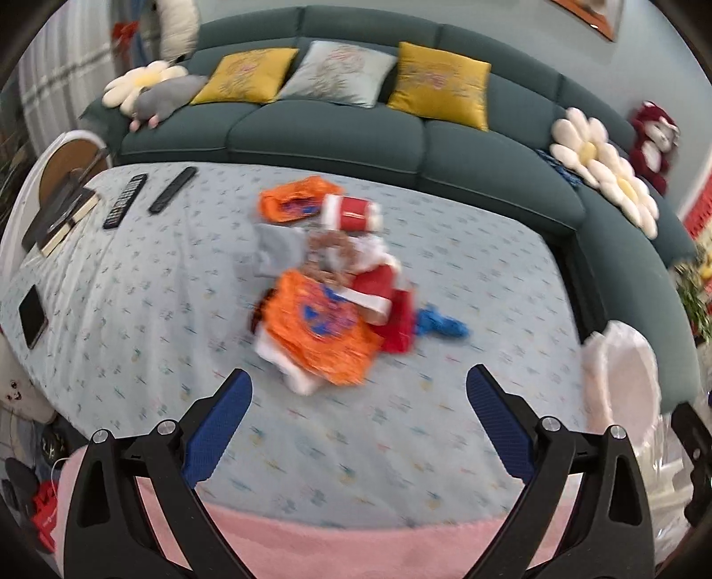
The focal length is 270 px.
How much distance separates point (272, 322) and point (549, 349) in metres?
0.386

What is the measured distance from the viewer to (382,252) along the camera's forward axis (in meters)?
0.328

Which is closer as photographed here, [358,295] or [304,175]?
[358,295]

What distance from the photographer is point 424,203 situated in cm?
49.8

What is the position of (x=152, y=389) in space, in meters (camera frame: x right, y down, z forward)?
(-0.240, 0.117, 0.240)

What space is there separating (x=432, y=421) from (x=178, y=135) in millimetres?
1230

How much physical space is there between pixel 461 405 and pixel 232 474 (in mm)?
260

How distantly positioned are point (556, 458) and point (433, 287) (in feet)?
1.103

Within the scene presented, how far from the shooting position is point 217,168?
51.0cm

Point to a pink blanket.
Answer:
(356, 547)

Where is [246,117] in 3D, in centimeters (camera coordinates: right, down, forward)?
(-42.4, -66.0, 84.3)

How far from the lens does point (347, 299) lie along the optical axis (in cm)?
31.0

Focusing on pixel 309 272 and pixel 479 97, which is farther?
pixel 479 97

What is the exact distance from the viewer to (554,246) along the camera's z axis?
0.954 meters

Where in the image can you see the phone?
(32,316)

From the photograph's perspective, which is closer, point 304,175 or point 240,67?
point 304,175

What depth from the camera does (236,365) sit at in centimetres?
27.8

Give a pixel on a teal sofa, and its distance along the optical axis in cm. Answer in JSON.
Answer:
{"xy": [337, 133], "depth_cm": 80.7}

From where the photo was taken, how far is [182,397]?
0.244 m

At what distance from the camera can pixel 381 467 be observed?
0.764ft
